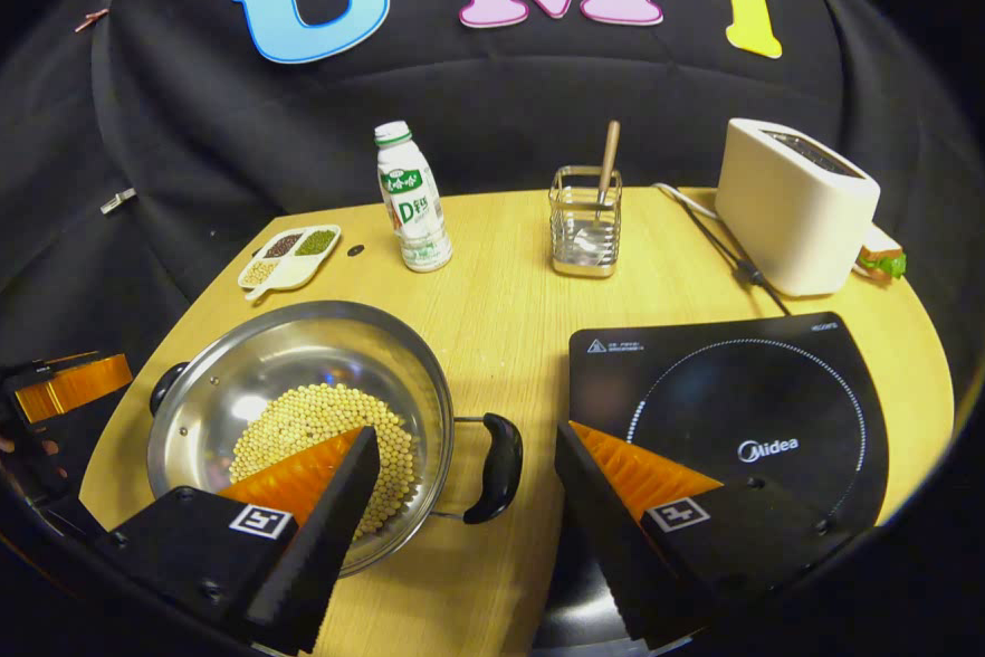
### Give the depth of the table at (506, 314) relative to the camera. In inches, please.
That's 15.6 in.

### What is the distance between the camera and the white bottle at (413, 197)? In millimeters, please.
The depth is 405 mm.

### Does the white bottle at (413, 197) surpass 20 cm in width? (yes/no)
no

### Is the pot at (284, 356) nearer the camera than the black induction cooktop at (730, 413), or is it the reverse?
That's the black induction cooktop.

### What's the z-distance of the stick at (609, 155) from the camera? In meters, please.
Approximately 0.392 m.

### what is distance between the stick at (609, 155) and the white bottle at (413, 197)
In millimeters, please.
Best guess: 247 mm.

